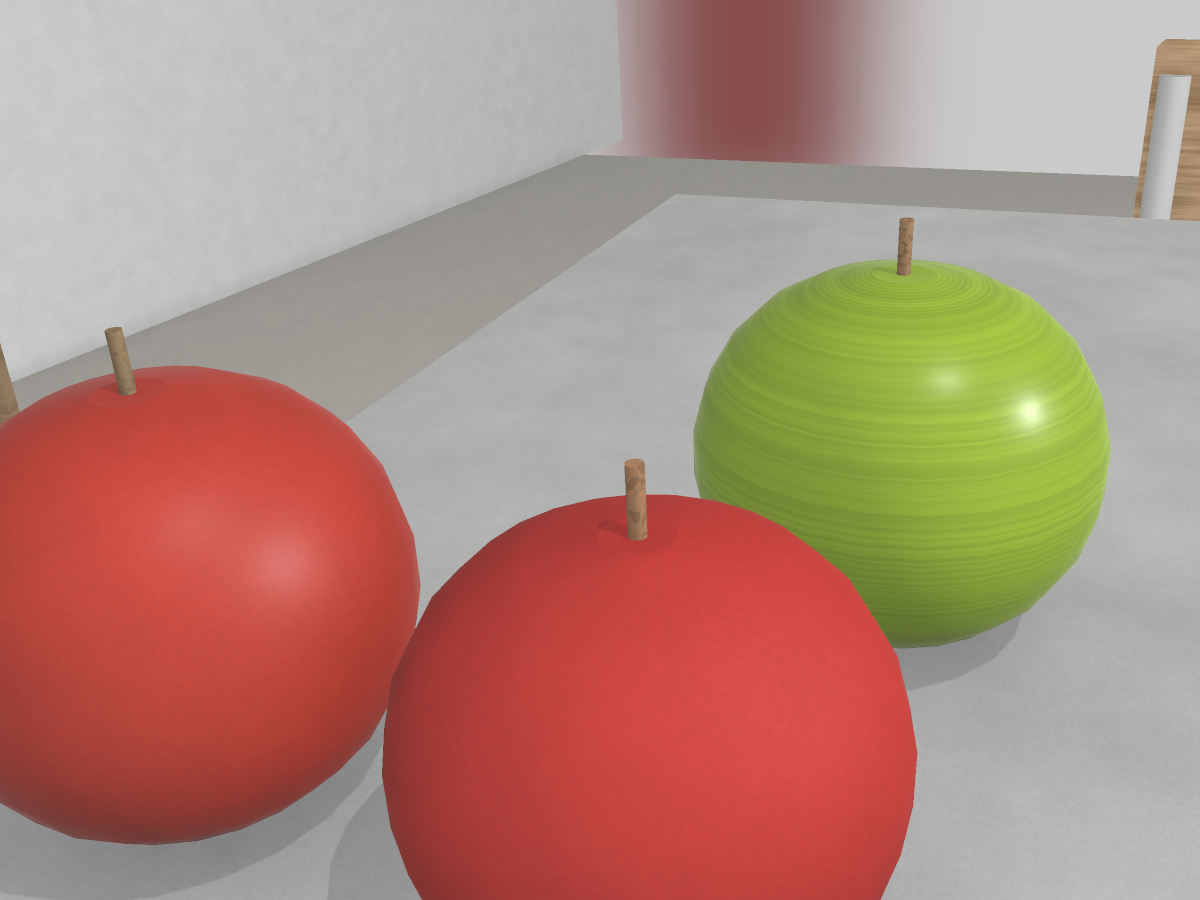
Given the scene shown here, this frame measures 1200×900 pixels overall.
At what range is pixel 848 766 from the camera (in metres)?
0.138

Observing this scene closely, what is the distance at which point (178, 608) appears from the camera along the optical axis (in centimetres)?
16.4

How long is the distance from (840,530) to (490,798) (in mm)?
91

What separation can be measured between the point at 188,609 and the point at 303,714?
0.024m

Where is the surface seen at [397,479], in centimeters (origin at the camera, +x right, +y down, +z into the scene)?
(-5.3, 0.8, 31.9)

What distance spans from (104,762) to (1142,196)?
1.233 metres

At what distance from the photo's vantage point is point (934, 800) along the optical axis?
20.0cm

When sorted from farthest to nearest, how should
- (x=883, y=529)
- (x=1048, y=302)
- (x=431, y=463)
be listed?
(x=1048, y=302), (x=431, y=463), (x=883, y=529)

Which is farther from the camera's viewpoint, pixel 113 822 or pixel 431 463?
pixel 431 463

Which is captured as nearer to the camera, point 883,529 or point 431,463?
point 883,529

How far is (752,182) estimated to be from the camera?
4291 millimetres

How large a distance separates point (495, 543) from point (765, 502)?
0.216ft

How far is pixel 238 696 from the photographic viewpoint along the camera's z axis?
16.8 centimetres

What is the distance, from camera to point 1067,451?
0.205 meters

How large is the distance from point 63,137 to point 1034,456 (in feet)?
10.129

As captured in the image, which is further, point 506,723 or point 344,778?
point 344,778

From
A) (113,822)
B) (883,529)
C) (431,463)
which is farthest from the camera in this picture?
(431,463)

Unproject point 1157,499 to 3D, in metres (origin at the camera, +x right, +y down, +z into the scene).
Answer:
(0.133, 0.012, 0.288)

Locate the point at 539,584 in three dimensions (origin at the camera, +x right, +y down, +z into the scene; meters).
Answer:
(-0.007, 0.016, 0.146)

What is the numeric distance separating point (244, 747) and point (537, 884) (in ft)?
0.188

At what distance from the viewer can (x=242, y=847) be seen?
0.653 ft

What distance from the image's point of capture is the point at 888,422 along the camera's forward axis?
0.657 feet

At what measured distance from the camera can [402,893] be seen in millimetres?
188
